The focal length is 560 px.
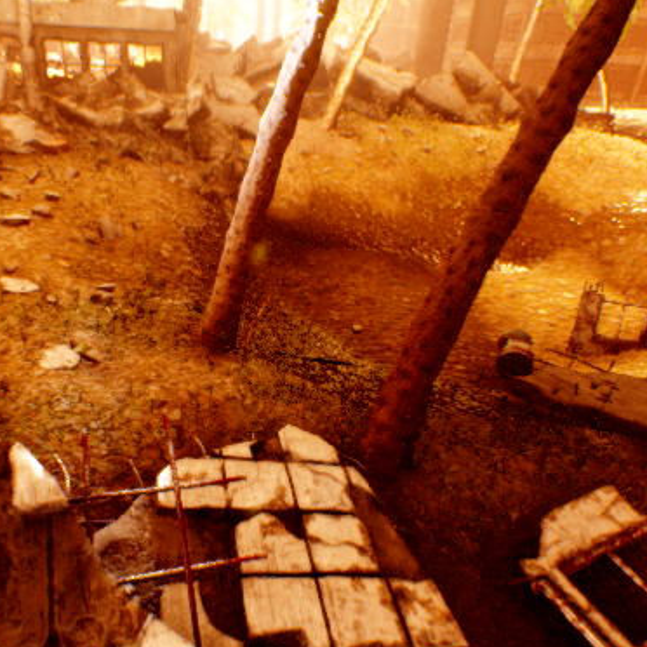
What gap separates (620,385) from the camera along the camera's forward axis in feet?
29.8

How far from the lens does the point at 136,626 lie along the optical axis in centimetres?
265

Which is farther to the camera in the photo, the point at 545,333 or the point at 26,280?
the point at 545,333

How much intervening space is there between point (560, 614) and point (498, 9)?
3496 centimetres

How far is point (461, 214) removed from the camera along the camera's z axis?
1742cm

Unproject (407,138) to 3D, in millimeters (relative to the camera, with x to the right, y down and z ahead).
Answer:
(2610, -5927, 19012)

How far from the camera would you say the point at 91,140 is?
45.6 feet

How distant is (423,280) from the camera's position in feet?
49.6

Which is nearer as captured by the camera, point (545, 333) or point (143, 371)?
point (143, 371)

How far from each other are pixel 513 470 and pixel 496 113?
20.6 metres

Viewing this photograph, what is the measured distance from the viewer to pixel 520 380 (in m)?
8.20

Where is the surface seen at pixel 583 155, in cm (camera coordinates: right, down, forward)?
(847, -546, 2013)

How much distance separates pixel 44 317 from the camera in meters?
6.62

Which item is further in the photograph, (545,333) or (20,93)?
(20,93)

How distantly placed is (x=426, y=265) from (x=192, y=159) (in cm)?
711

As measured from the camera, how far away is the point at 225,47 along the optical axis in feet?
108

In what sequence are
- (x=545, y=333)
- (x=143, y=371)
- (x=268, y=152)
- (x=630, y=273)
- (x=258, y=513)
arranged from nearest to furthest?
(x=258, y=513) < (x=143, y=371) < (x=268, y=152) < (x=545, y=333) < (x=630, y=273)

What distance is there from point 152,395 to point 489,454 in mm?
3629

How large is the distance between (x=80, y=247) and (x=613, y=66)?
49663 millimetres

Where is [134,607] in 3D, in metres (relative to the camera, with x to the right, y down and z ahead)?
(-0.98, 1.48, 2.70)

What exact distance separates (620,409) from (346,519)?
5.10m

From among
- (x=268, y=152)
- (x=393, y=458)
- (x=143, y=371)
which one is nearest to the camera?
(x=393, y=458)

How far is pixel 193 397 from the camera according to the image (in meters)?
5.52
